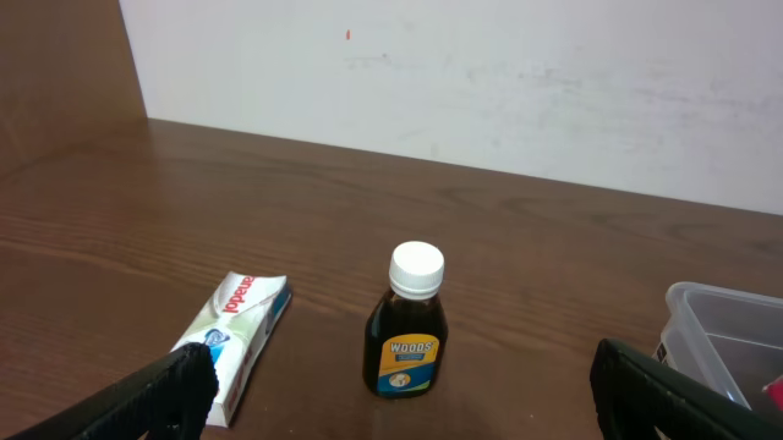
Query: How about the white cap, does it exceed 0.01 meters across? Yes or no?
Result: yes
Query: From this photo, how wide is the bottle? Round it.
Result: 0.05 meters
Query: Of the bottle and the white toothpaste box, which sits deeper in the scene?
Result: the white toothpaste box
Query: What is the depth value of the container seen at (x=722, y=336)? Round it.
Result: 0.25 meters
